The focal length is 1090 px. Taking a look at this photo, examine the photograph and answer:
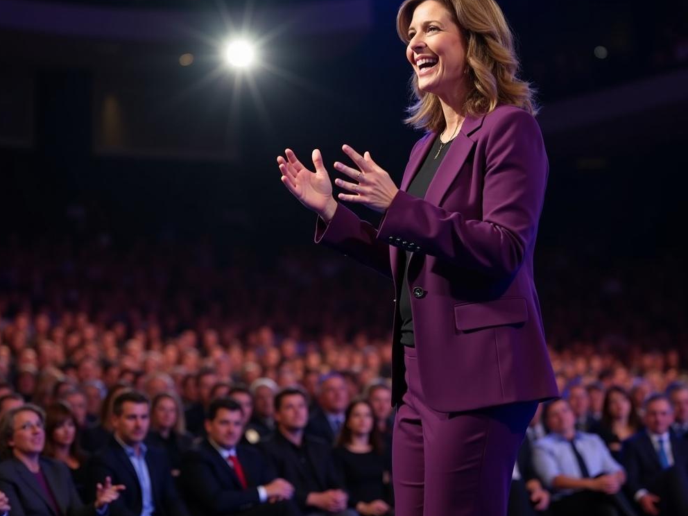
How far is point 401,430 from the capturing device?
1.88 m

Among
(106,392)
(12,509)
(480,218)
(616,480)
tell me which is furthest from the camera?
(106,392)

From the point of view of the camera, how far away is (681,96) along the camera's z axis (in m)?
13.3

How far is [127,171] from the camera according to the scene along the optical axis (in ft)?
53.2

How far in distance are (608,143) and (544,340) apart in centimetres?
1453

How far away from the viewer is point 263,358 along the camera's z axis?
947cm

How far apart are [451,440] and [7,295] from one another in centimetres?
1023

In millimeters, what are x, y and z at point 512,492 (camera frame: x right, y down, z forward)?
(853, 1191, 5529)

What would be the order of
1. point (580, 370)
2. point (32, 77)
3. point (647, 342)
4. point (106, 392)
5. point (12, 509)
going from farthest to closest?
point (32, 77)
point (647, 342)
point (580, 370)
point (106, 392)
point (12, 509)

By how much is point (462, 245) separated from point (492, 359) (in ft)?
0.67

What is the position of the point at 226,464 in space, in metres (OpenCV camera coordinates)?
(-0.58, 1.01, 5.37)

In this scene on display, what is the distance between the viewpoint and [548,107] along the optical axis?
15454 mm

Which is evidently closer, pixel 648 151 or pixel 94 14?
pixel 94 14

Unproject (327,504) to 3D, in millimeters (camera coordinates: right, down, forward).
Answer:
(-80, 1214, 5384)

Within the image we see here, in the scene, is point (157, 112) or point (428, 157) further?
point (157, 112)

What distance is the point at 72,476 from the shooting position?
16.9 feet

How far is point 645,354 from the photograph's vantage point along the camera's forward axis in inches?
451

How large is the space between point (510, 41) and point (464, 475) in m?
0.76

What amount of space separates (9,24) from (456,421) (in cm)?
1256

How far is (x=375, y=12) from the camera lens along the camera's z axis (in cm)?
1492

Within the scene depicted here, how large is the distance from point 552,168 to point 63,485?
1304 cm

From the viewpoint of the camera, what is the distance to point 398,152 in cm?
1600

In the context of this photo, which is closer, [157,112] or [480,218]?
[480,218]
